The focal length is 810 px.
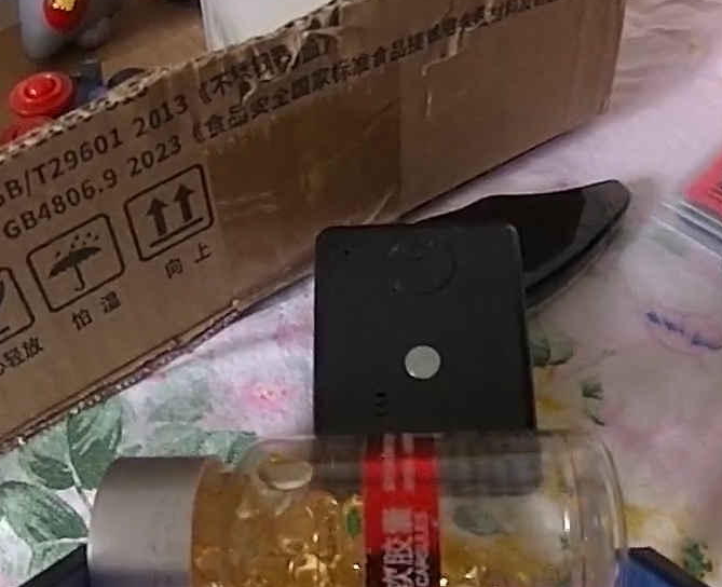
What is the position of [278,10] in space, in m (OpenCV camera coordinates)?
(-0.024, -0.084, 0.226)

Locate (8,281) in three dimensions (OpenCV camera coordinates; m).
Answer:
(-0.075, -0.004, 0.159)

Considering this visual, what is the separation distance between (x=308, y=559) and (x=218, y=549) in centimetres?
1.5

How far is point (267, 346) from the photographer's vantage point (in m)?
0.209

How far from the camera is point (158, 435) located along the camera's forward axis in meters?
0.190

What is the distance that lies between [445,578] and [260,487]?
0.111 ft

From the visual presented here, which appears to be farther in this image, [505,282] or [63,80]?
[63,80]

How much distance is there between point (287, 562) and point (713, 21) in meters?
0.319

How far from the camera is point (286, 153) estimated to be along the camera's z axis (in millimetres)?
190

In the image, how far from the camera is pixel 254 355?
207 mm

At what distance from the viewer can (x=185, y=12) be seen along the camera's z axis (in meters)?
0.316

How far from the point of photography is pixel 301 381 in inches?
7.94

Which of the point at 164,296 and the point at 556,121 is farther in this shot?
the point at 556,121

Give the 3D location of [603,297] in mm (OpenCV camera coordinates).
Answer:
(68, 0, 220)

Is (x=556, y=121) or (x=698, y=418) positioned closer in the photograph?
(x=698, y=418)

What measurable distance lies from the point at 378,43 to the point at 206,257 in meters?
0.066

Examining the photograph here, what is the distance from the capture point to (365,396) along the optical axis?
0.594 ft

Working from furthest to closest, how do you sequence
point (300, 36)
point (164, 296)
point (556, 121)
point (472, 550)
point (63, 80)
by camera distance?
1. point (556, 121)
2. point (63, 80)
3. point (164, 296)
4. point (300, 36)
5. point (472, 550)

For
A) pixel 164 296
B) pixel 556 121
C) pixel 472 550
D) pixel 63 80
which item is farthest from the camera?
pixel 556 121

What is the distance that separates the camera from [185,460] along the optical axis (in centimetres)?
13.4

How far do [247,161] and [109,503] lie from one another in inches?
3.48

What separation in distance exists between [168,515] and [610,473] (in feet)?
0.245

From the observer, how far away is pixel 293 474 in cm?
13.1
